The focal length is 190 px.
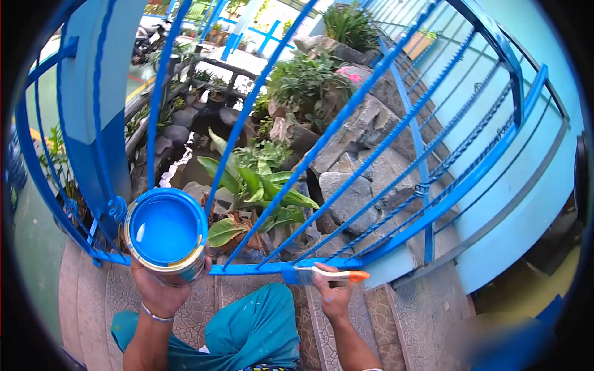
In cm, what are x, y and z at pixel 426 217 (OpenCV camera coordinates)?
(52.1, 15.7, 64.4)

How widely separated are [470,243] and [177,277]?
870 millimetres

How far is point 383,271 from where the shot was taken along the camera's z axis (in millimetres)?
729

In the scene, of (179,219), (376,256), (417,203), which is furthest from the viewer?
(417,203)

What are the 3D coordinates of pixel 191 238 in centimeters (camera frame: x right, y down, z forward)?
(-12.7, 6.9, 19.0)

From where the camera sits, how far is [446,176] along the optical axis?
122.3 cm

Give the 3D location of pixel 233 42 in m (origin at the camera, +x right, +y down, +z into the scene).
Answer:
(-3.583, -7.450, 7.840)

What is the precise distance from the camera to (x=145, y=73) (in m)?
3.15

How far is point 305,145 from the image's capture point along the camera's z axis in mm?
1297

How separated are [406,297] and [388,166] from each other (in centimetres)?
64.8

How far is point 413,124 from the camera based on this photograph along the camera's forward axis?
31.70 inches

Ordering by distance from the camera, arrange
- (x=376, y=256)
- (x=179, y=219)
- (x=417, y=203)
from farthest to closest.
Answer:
(x=417, y=203), (x=376, y=256), (x=179, y=219)

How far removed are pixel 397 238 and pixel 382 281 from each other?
0.22m

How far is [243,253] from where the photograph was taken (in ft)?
2.63

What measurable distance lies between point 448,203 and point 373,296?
1.729 ft

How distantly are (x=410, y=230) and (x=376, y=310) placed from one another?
40.0cm

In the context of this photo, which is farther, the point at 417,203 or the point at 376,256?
the point at 417,203

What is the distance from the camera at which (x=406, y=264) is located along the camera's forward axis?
64.6 centimetres

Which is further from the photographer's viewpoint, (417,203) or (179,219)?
(417,203)

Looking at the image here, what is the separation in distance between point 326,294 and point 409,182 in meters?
0.64

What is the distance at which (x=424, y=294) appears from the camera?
0.77 m

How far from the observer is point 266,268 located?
63.0 centimetres
